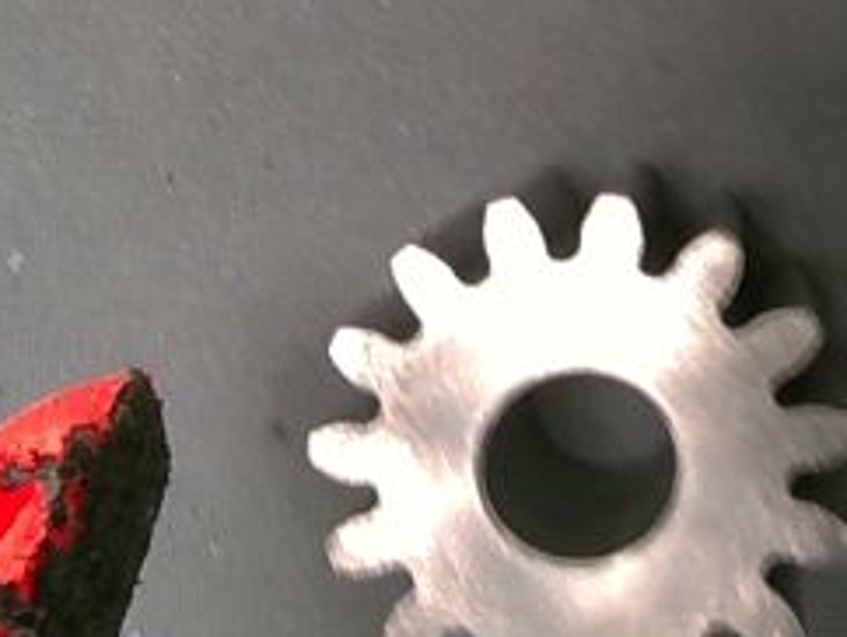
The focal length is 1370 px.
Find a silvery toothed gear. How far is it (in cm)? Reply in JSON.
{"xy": [540, 320], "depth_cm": 10.5}
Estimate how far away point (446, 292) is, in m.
0.11
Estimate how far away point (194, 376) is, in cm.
13.1
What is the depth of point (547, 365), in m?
0.10
